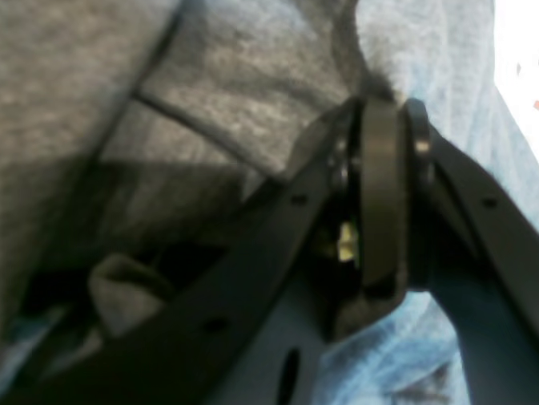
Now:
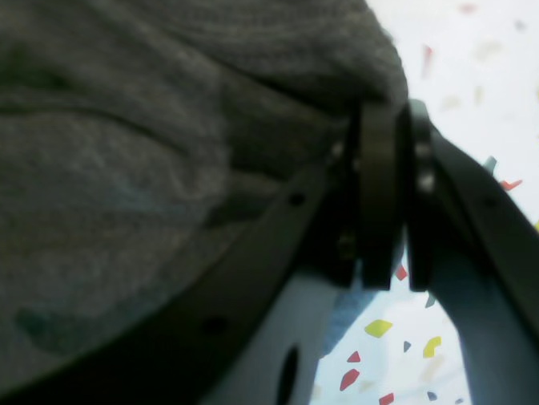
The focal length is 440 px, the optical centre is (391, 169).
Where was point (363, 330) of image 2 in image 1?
hidden
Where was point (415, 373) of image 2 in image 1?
hidden
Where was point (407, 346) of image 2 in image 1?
hidden
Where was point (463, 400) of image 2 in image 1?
out of view
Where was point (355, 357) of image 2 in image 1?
hidden
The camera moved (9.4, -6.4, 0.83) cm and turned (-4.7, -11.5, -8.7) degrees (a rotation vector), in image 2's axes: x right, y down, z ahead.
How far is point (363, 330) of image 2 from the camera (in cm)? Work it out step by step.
In image 1: hidden, so can't triangulate
Depth ≈ 21.1 cm
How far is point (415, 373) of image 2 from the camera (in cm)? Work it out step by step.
In image 1: hidden, so can't triangulate
Depth ≈ 22.8 cm
